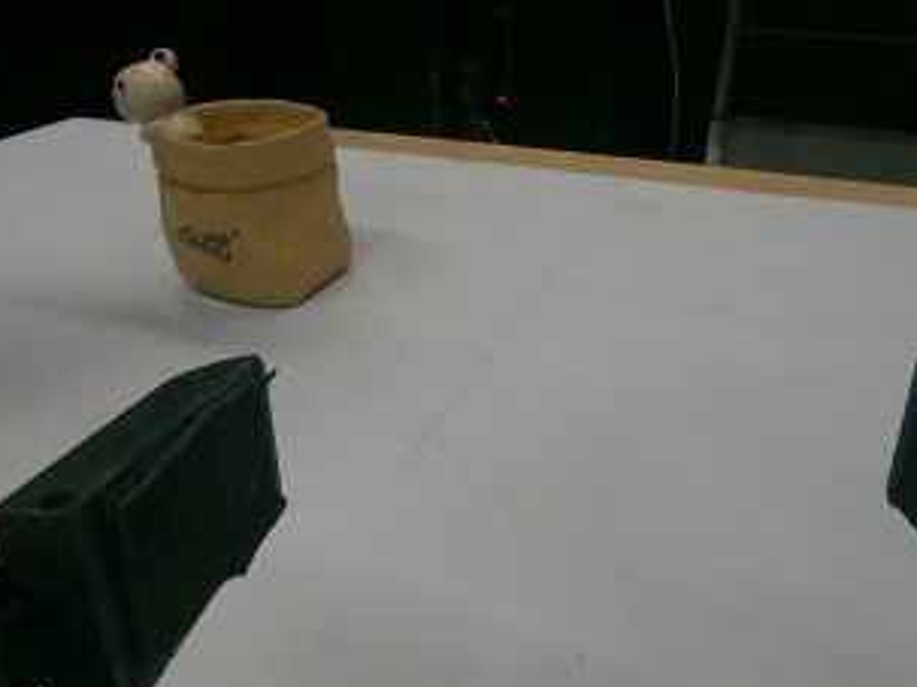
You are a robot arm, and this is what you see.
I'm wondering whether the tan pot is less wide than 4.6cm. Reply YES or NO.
NO

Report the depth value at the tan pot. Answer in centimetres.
27.6cm

